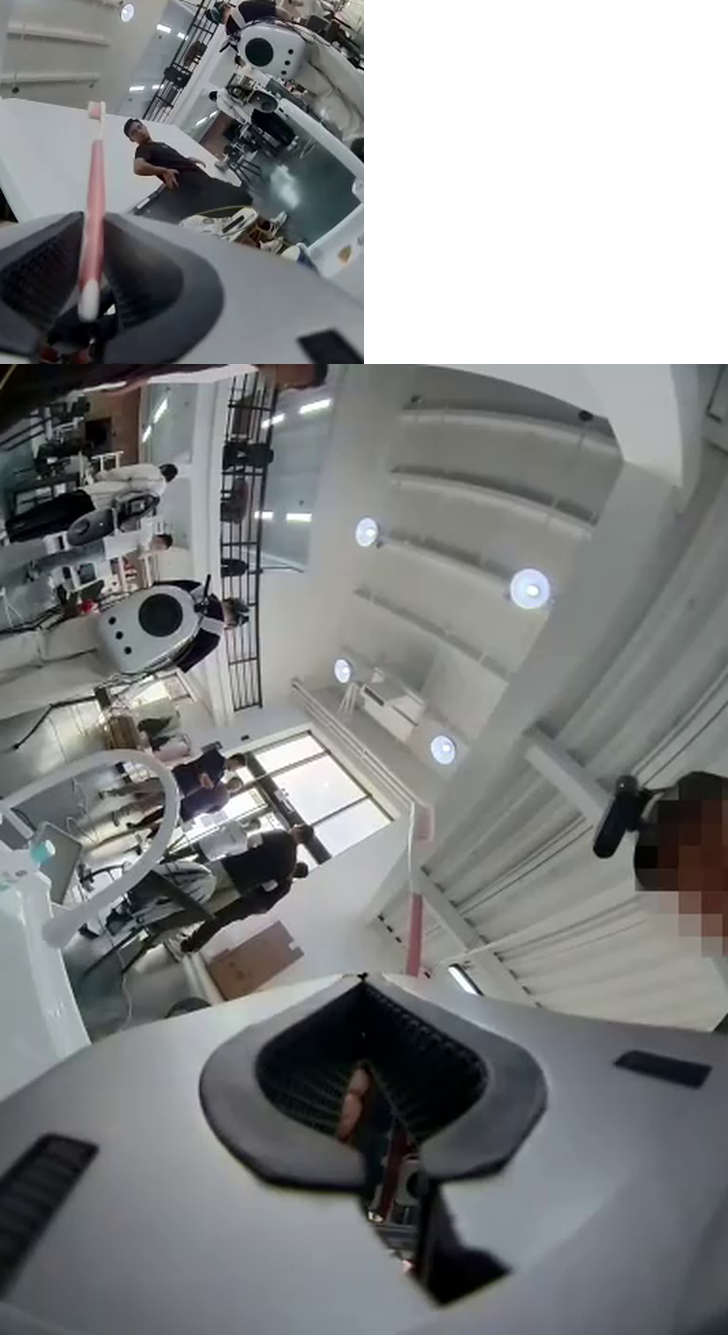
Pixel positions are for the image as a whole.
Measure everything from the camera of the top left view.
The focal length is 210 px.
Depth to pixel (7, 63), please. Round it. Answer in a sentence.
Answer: In this image, the depth of pixel (7, 63) is roughly 3.42 m.
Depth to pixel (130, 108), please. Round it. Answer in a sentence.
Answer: In this image, the depth of pixel (130, 108) is roughly 7.73 m.
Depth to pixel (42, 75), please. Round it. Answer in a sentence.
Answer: In this image, the depth of pixel (42, 75) is roughly 4.57 m.
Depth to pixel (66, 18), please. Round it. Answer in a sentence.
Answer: In this image, the depth of pixel (66, 18) is roughly 3.84 m.
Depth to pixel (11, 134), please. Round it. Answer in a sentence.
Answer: In this image, the depth of pixel (11, 134) is roughly 0.96 m.
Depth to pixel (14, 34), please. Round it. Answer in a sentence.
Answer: In this image, the depth of pixel (14, 34) is roughly 3.00 m.
